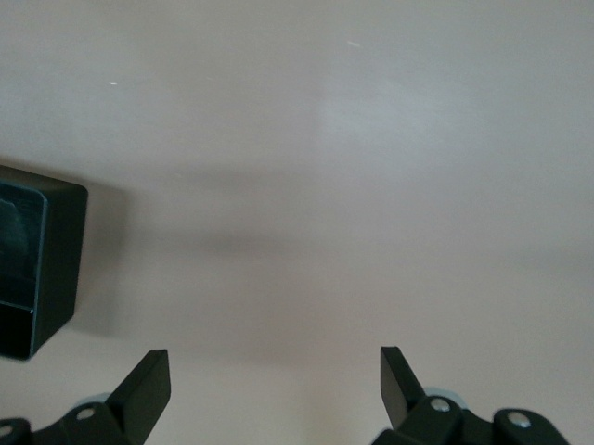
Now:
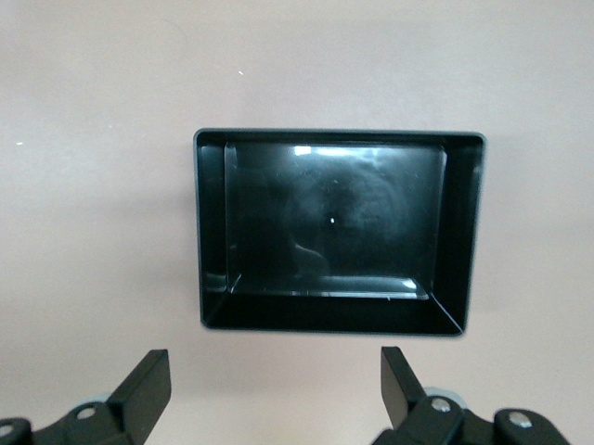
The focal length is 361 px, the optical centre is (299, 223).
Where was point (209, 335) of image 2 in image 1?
[276, 301]
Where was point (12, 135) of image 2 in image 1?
[108, 73]
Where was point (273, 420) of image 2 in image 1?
[323, 390]
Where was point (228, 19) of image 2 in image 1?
out of view
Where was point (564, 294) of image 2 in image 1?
out of view
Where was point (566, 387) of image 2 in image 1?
out of view
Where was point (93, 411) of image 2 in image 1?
on the gripper
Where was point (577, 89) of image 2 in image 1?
out of view
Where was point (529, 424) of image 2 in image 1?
on the gripper
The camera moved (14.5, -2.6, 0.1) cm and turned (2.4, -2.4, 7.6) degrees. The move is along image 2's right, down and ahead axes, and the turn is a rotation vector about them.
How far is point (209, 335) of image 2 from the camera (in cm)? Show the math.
Match in image 1: (276, 301)
Lens distortion: small
Without the rotation = (276, 301) rotated by (-2.4, 2.4, -7.6) degrees = (303, 318)
Shift in x = 303 − 209 = 94 px
Pixels from centre = 303 − 299 = 4 px
Depth = (focal length × move right − pixels from centre × move ahead) / shift = (361 × 14.5 − 4 × 0.1) / 94 = (5234.5 − 0.4) / 94 = 5234.1 / 94 = 55.7 cm
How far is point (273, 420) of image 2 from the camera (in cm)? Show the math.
Match in image 1: (323, 390)
Lens distortion: small
Without the rotation = (323, 390) rotated by (-2.4, 2.4, -7.6) degrees = (362, 404)
Shift in x = 362 − 273 = 89 px
Pixels from centre = 362 − 299 = 63 px
Depth = (focal length × move right − pixels from centre × move ahead) / shift = (361 × 14.5 − 63 × 0.1) / 89 = (5234.5 − 6.3) / 89 = 5228.2 / 89 = 58.7 cm
